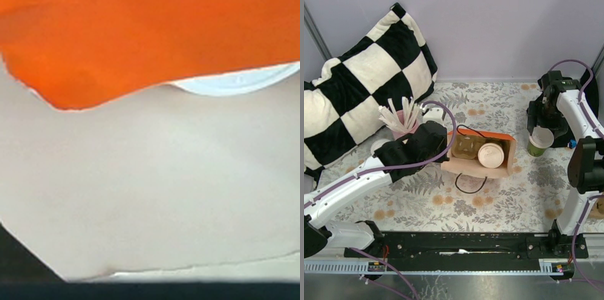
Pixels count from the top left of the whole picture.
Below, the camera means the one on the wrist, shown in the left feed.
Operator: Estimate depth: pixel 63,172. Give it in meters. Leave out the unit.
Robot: 0.317
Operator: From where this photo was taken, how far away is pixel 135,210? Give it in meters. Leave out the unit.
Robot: 0.326
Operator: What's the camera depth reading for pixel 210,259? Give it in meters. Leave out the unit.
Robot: 0.333
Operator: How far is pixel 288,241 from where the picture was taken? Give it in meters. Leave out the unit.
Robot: 0.349
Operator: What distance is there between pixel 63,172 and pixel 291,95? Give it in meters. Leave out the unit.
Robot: 0.129
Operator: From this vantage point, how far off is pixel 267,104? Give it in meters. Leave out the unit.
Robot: 0.367
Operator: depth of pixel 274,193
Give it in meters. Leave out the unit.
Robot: 0.353
